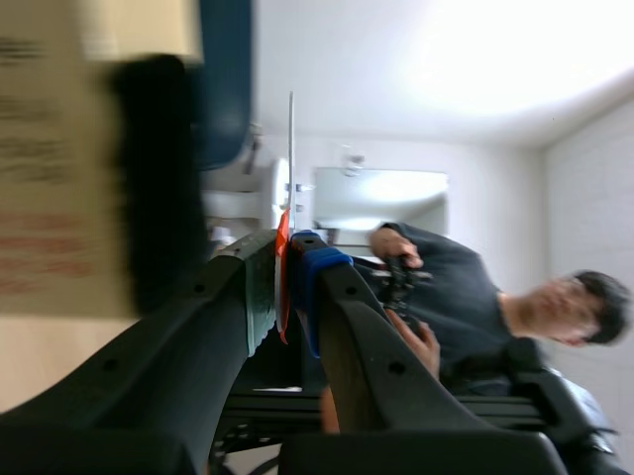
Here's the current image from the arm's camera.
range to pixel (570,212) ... 2.41m
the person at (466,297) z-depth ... 1.05m
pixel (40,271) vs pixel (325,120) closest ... pixel (40,271)
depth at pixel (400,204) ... 2.87m
